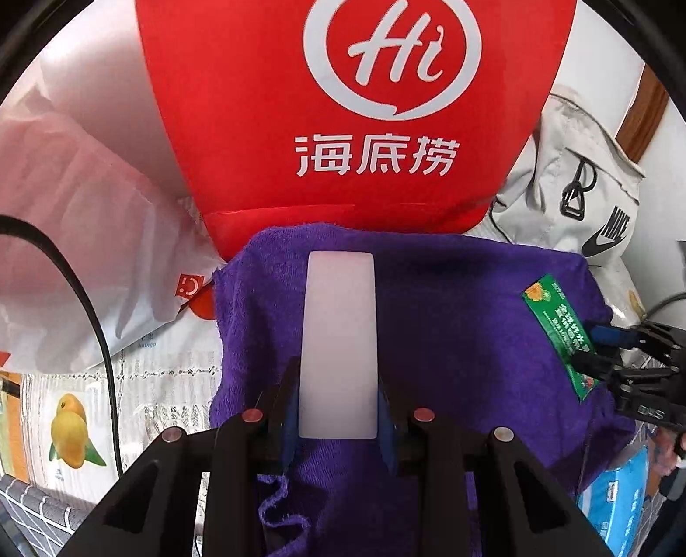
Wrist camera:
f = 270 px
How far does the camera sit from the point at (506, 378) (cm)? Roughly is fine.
17
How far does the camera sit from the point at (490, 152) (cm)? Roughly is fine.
15
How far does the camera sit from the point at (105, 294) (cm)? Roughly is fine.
11
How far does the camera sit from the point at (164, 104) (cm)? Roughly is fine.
9
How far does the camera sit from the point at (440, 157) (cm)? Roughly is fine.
15
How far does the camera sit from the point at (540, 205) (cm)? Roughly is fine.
20
